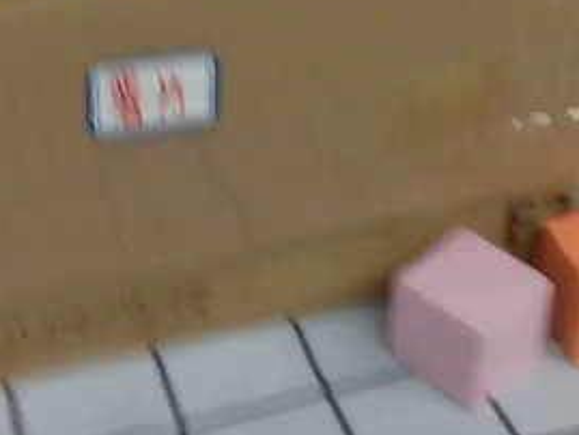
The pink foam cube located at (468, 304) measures 5.6 centimetres across.
